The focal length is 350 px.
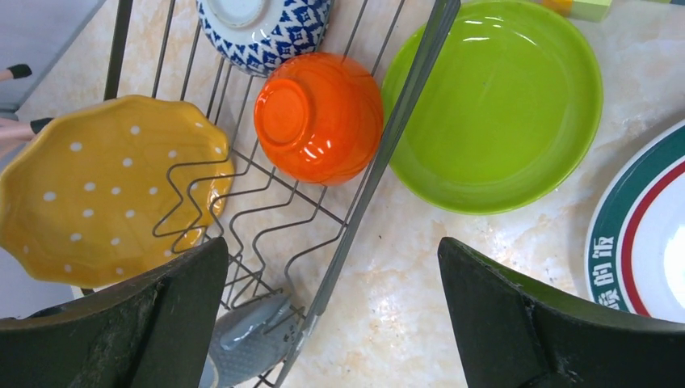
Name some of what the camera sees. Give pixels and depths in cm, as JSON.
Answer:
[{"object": "marbled worktop", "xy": [421, 267], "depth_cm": 30.3}]

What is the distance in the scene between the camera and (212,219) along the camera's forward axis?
39.8cm

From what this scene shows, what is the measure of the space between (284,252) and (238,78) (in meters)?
0.194

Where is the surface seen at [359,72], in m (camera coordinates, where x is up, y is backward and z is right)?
(0.095, -0.267, 0.012)

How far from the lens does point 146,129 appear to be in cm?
29.8

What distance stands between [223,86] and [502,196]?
30.8 cm

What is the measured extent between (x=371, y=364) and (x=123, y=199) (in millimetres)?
280

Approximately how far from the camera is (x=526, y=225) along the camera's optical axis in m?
0.260

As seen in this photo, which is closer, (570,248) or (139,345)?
(139,345)

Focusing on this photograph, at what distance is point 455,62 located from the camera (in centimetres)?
26.3

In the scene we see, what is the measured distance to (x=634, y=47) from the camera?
8.57 inches

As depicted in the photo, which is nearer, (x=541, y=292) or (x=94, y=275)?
(x=541, y=292)

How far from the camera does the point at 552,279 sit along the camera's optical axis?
256 millimetres

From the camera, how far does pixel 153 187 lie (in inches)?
13.04

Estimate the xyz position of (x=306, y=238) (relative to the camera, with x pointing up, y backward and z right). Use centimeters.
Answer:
(-4.3, -35.8, -3.7)

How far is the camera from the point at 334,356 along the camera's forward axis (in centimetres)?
36.0

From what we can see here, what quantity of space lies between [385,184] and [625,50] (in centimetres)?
18.7
